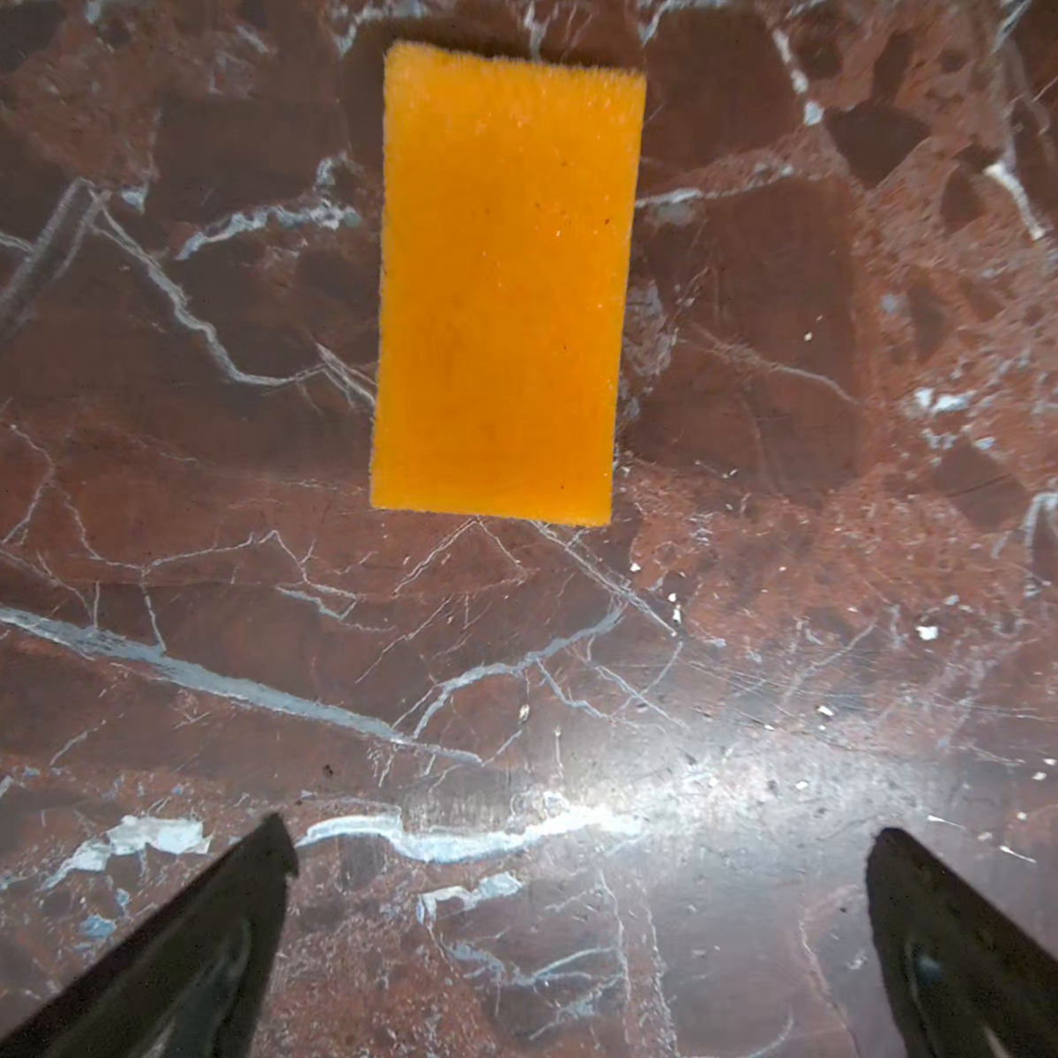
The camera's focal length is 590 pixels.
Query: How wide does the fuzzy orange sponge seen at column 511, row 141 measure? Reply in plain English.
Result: The fuzzy orange sponge seen at column 511, row 141 has a width of 2.6 inches.
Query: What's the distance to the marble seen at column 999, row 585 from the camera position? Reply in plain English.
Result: The marble seen at column 999, row 585 is at a depth of 7.9 inches.
